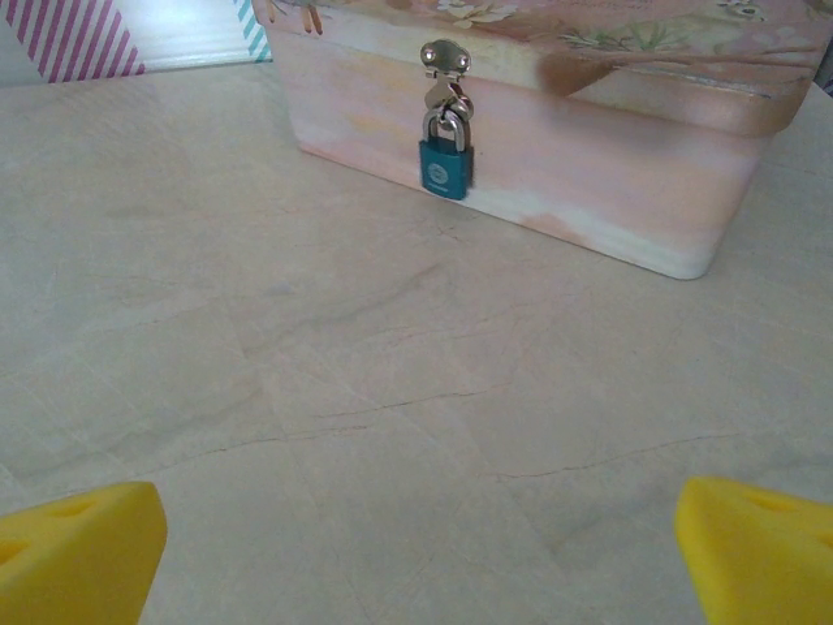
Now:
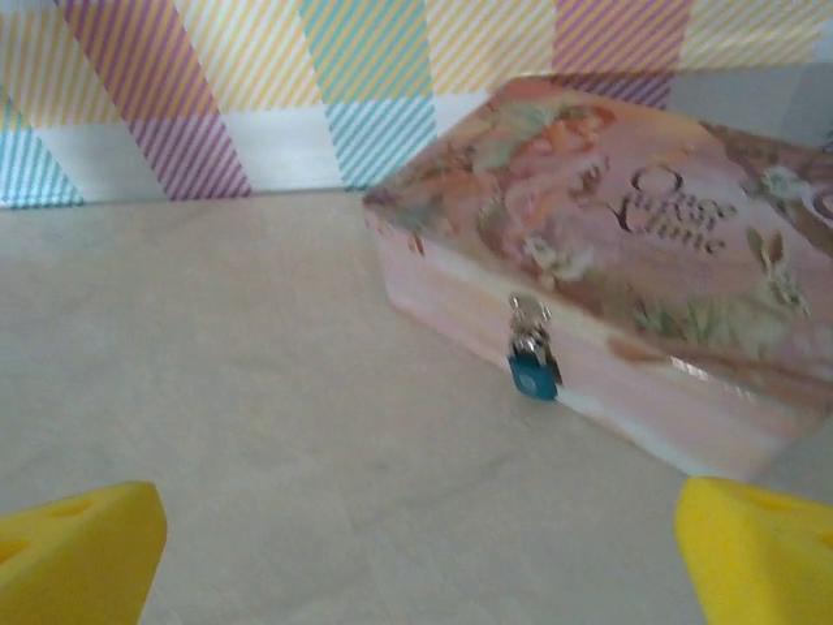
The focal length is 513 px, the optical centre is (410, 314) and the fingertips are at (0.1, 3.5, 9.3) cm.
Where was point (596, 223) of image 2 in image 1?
out of view
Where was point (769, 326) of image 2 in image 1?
[723, 31]
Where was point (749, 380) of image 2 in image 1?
[705, 70]
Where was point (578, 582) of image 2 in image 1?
[521, 377]
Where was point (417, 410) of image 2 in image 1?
[327, 237]
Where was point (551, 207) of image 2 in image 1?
out of view
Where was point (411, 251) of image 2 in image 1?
[308, 37]
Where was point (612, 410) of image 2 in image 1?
[551, 201]
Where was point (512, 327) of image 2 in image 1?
[427, 103]
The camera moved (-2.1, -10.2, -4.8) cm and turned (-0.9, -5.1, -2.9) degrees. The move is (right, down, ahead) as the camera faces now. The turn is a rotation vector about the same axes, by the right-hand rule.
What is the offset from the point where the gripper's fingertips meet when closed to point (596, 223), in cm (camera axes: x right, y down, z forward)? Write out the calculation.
Same point in image 1: out of view, so can't triangulate
Estimated depth ≈ 26.8 cm
Right of the camera = (x - centre x) * depth / focal length = (596 - 410) * 26.8 / 513 = 9.7 cm
Down from the camera = (y - centre y) * depth / focal length = (223 - 314) * 26.8 / 513 = -4.8 cm
From the fingertips = (right, down, depth) - fingertips = (9.7, -4.8, 26.8) - (0.1, 3.5, 9.3) = (9.6, -8.3, 17.5) cm
Between the fingers? no
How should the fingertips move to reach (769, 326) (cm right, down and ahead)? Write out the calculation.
Same point in image 1: (723, 31)
Lens distortion: small
Without the rotation = (723, 31) rotated by (0.9, 5.1, 2.9) degrees = (808, 21)
Disparity in y = 21 - 326 = -305 px
Pixels from centre = 21 - 314 = -293 px
Depth = (focal length * move down - pixels from centre * move ahead) / disparity = (513 * (-10.2) - (-293) * (-4.8)) / (-305) = (-5232.6 - 1406.4) / (-305) = -6639 / (-305) = 21.8 cm
Right of the camera ≈ 15.5 cm
Down from the camera ≈ 0.5 cm
From the fingertips = (right, down, depth) - fingertips = (15.5, 0.5, 21.8) - (0.1, 3.5, 9.3) = (15.4, -3.0, 12.5) cm
Between the fingers? no
